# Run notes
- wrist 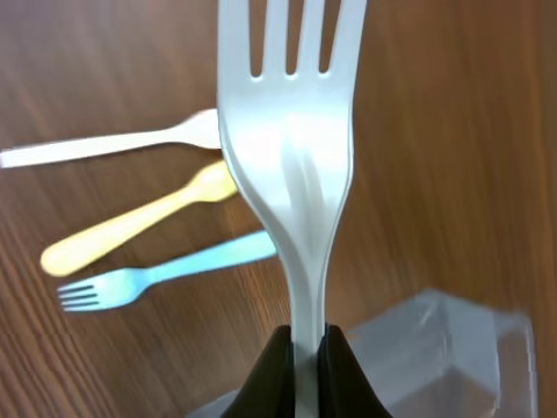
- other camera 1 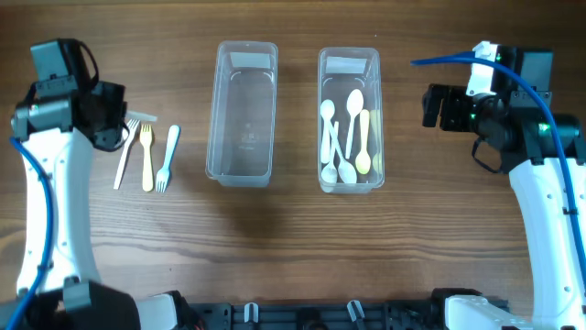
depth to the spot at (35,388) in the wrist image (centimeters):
26.4
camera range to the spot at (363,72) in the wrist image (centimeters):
32.2
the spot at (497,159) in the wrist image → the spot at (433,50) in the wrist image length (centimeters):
14.3
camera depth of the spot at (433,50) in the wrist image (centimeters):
34.5
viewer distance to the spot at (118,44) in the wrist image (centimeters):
25.3
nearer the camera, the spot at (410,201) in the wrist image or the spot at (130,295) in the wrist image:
spot at (130,295) in the wrist image
